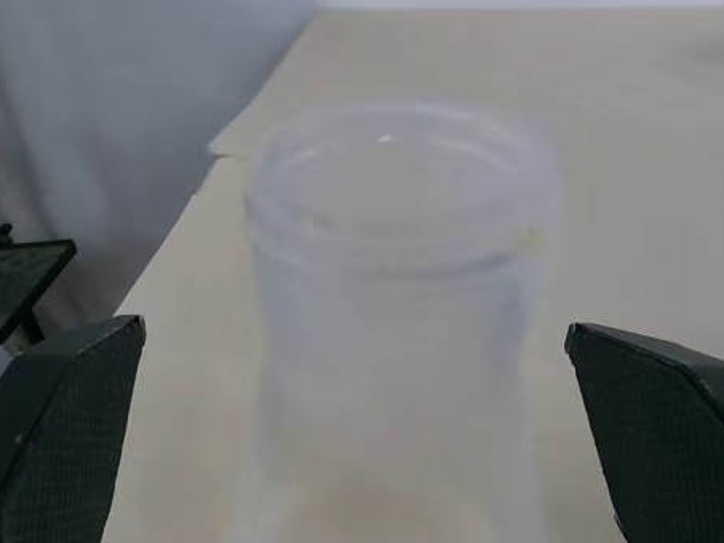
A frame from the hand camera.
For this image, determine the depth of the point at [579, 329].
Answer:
~4.2 inches
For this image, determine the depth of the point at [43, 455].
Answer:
~2.4 inches
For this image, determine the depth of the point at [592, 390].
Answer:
~3.9 inches
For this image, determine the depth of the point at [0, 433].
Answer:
~2.4 inches
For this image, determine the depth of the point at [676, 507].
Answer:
~2.9 inches
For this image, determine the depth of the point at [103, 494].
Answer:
~3.0 inches
